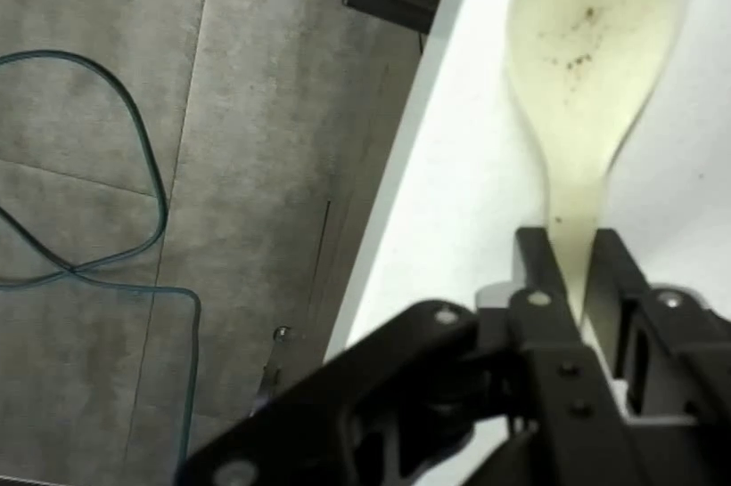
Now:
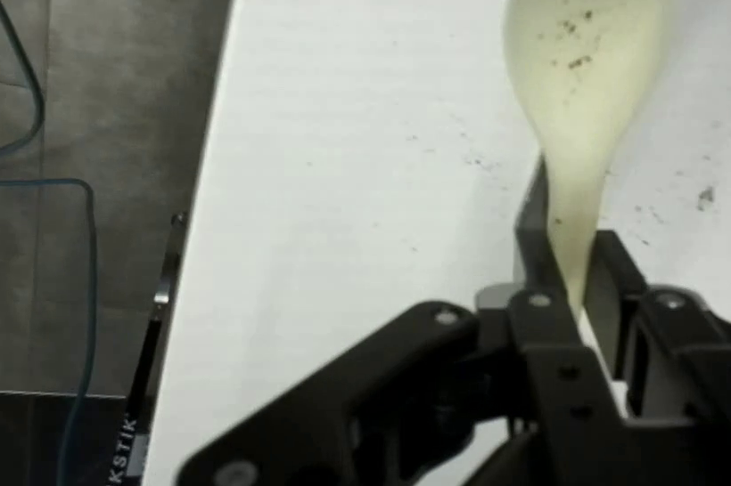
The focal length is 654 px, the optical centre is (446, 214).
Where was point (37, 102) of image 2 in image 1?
[162, 211]
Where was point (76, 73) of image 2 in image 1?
[200, 185]
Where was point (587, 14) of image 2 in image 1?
moved
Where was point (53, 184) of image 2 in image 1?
[167, 289]
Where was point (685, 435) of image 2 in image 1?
on the gripper
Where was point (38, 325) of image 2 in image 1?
[135, 427]
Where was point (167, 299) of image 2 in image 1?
hidden
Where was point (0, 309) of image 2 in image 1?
[102, 407]
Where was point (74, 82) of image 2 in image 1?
[197, 193]
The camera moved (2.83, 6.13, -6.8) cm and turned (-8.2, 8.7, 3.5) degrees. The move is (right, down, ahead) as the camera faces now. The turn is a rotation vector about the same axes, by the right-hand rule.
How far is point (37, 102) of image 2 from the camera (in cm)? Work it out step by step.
In image 1: (162, 211)
Lens distortion: small
With the camera's turn undone = (162, 211) rotated by (8.2, -8.7, -3.5) degrees = (28, 135)
Parallax in y = 135 − 102 = 33 px
Pixels from centre = 135 − 214 = -79 px
Depth = (focal length × move down − pixels from centre × move ahead) ÷ parallax = (654 × 6.13 − (-79) × (-6.8)) ÷ 33 = (4009.02 − 537.2) ÷ 33 = 3471.82 ÷ 33 = 105.2 cm
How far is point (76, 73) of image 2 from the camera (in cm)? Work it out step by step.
In image 1: (200, 185)
Lens distortion: small
With the camera's turn undone = (200, 185) rotated by (8.2, -8.7, -3.5) degrees = (69, 104)
Parallax in y = 104 − 73 = 31 px
Pixels from centre = 104 − 214 = -110 px
Depth = (focal length × move down − pixels from centre × move ahead) ÷ parallax = (654 × 6.13 − (-110) × (-6.8)) ÷ 31 = (4009.02 − 748) ÷ 31 = 3261.02 ÷ 31 = 105.2 cm
